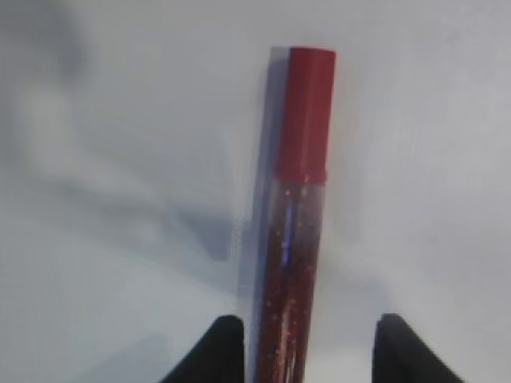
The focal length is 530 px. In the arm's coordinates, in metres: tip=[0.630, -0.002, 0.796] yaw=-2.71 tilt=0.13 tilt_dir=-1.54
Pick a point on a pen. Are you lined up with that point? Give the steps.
Pen: pixel (295, 208)
Spot straight below the gripper: (305, 318)
Error right in the image: about -0.002 m
Error up in the image: about 0.029 m
Image right, in the arm's axes = (cos(yaw), sin(yaw)) = (cos(-2.71), sin(-2.71)) = (-0.908, -0.418)
Image up, in the arm's axes = (-sin(yaw), cos(yaw)) = (0.418, -0.908)
Move = error right * image right + error up * image up = -0.002 * (-0.908, -0.418) + 0.029 * (0.418, -0.908) = (0.014, -0.025) m
Target = tip + move = (0.630, -0.002) + (0.014, -0.025) = (0.644, -0.027) m
Length of the move = sqrt(0.014^2 + (-0.025)^2) = 0.029 m
Lined up (within 0.02 m)? 0.029 >= 0.02, so no
